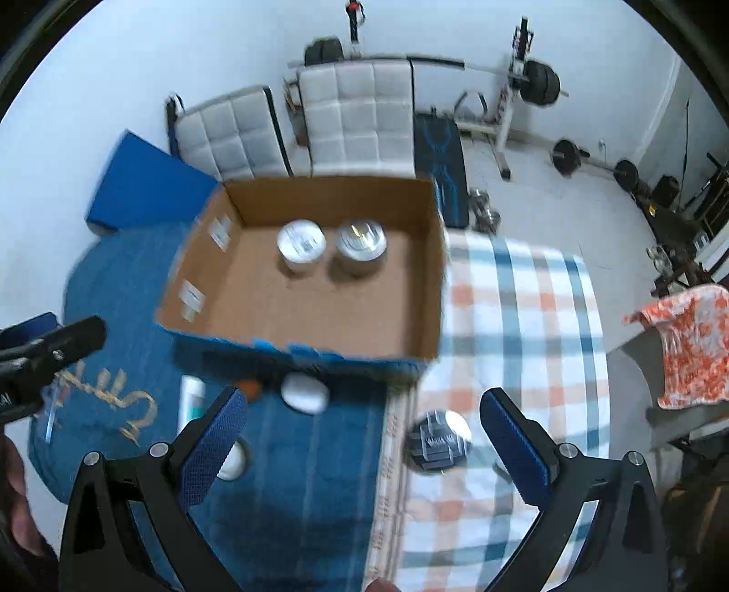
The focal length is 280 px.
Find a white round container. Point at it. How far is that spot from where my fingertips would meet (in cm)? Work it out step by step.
Where the fingertips would meet: pixel (364, 386), depth ≈ 12.9 cm
White round container: pixel (302, 243), depth ≈ 38.7 cm
Forward = object depth - fingertip depth = 38.7 - 12.9 = 25.8 cm
Right of the fingertips ≈ -8.7 cm
Down from the fingertips ≈ -13.0 cm
Total distance = sqrt(forward^2 + right^2 + down^2) = sqrt(25.8^2 + (-8.7)^2 + (-13.0)^2) = 30.2 cm
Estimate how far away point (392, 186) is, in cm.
35.5
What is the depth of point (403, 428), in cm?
31.1
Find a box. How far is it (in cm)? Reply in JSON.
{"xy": [228, 293], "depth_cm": 40.6}
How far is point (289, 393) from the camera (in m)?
0.329
